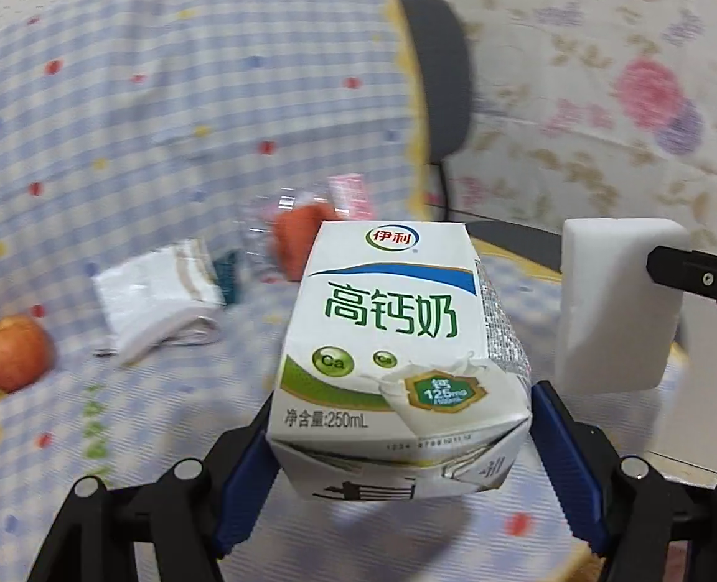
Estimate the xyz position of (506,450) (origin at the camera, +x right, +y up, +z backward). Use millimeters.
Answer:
(39, -43, -92)

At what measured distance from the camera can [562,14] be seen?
1.345 ft

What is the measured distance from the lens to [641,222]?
150mm

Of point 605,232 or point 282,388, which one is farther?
point 605,232

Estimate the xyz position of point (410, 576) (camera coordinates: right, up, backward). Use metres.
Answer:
(0.020, -0.141, -0.150)

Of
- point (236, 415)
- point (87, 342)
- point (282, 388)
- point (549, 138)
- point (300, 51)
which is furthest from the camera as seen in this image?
point (549, 138)

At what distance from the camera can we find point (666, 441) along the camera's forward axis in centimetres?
56.2

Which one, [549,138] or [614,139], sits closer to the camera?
[614,139]

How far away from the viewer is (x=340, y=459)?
0.090 metres

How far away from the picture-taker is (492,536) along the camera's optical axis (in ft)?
0.519

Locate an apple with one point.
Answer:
(14,353)

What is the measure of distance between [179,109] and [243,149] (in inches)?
3.22

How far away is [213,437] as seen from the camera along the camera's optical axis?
0.201m

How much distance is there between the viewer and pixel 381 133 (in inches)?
17.39

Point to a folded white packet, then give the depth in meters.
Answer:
(157, 294), 0.336 meters

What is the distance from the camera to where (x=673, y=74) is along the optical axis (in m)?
0.344

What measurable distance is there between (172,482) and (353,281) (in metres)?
0.088

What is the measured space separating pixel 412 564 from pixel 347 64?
1.539 feet

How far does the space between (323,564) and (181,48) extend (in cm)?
42.9
